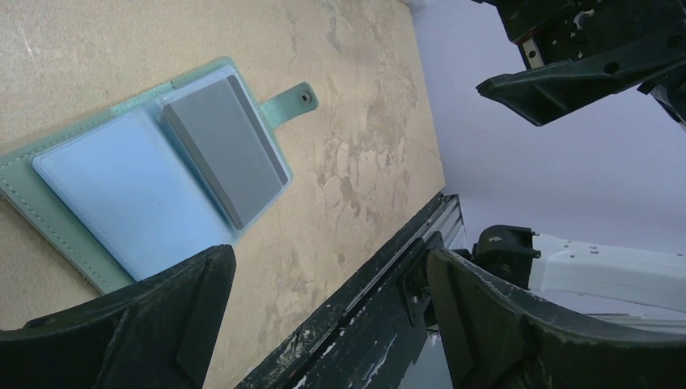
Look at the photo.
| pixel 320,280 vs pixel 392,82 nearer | Pixel 320,280 |
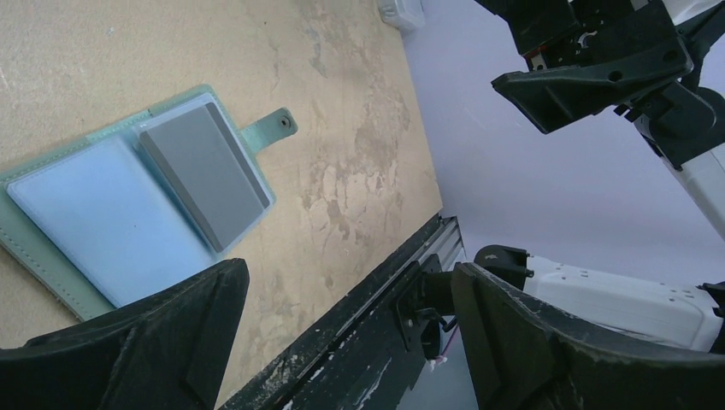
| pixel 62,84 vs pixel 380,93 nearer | Pixel 62,84 |
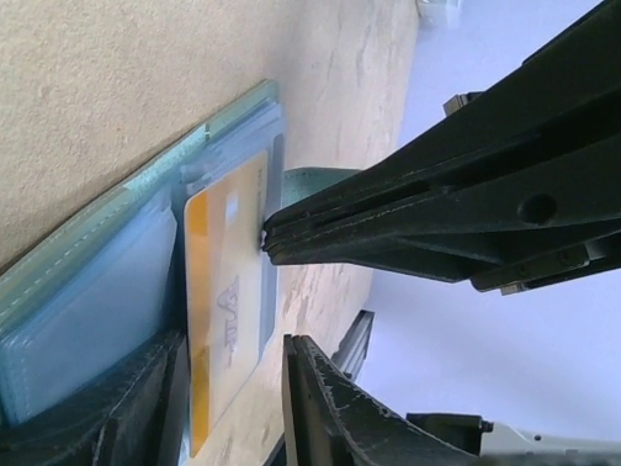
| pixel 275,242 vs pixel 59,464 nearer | Pixel 59,464 |
